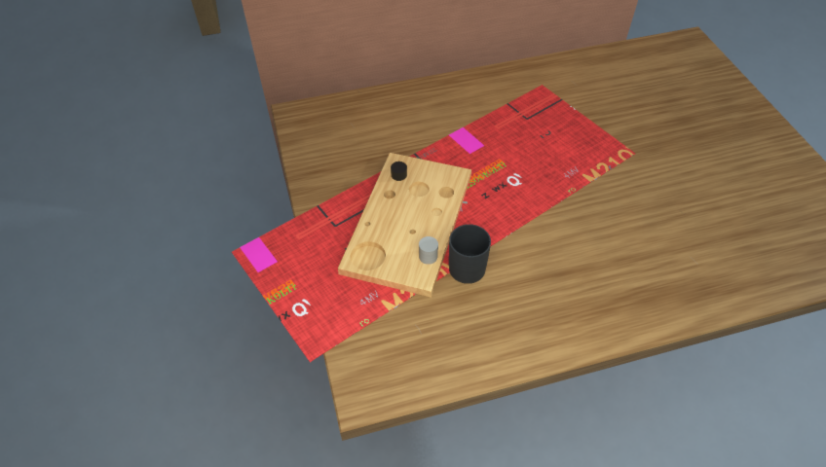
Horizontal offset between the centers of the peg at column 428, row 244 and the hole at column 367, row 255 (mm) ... 79
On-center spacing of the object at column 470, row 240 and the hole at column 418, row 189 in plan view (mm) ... 142
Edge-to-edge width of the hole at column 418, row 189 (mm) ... 29
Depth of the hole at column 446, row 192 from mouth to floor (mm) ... 9
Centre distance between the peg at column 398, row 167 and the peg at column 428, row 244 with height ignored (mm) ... 151
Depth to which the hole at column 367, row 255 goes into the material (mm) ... 10
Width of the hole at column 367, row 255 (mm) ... 46
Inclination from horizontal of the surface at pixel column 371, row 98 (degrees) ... 0
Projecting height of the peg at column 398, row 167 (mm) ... 16
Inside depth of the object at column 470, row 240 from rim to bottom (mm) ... 58
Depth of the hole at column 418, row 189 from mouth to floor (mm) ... 7
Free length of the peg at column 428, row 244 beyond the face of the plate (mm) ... 27
